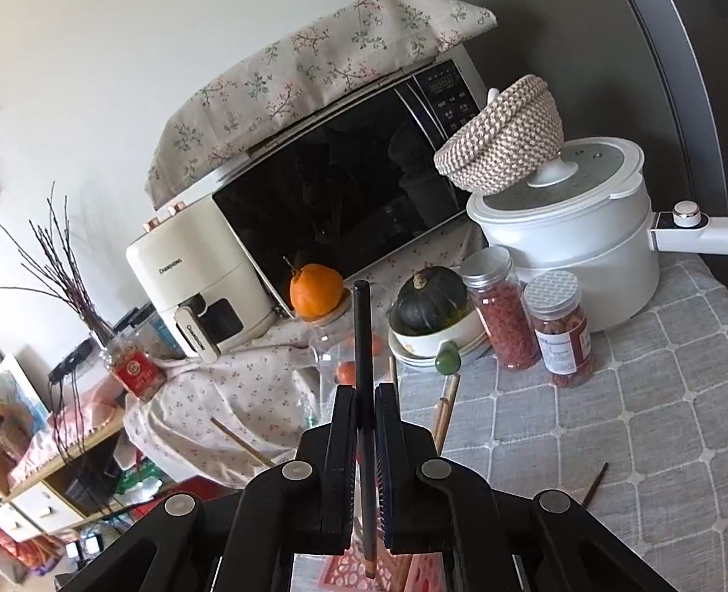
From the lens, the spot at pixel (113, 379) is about 87 centimeters away.
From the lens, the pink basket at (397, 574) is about 23 centimeters away.
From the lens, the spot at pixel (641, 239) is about 33 centimeters away.
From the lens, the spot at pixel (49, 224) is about 77 centimeters away.
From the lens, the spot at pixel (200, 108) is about 48 centimeters away.
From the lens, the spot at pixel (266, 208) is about 57 centimeters away.
